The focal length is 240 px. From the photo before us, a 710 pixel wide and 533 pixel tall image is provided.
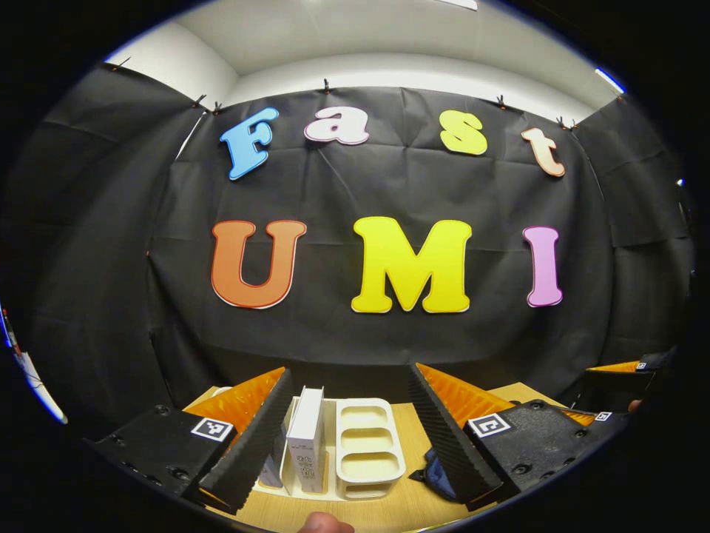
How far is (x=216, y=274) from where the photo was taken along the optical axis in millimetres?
646

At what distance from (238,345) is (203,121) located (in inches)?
43.75

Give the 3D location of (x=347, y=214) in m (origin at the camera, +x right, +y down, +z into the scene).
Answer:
(-0.023, -0.177, 0.685)

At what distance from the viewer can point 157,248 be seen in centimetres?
61.9

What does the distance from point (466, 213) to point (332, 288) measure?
0.49 m

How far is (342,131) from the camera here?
72.9 cm

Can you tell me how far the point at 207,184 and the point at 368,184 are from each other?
591 mm

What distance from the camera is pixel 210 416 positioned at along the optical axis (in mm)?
70

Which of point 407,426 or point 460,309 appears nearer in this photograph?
point 407,426

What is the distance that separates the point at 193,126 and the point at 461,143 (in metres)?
1.17

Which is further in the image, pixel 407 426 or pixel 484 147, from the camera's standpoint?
pixel 484 147

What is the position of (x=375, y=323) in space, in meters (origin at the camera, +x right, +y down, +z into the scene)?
(0.056, 0.175, 0.621)

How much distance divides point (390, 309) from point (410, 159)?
56.2cm

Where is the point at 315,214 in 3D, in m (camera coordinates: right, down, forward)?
(-0.120, -0.181, 0.691)

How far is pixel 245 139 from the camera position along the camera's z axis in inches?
28.58

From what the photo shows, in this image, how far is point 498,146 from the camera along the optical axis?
0.70 metres

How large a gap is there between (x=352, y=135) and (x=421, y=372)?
85.6cm

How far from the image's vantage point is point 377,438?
25.5cm

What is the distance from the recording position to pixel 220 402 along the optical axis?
0.09 meters

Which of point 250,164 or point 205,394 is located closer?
point 205,394

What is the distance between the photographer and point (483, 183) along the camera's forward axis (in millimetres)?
688
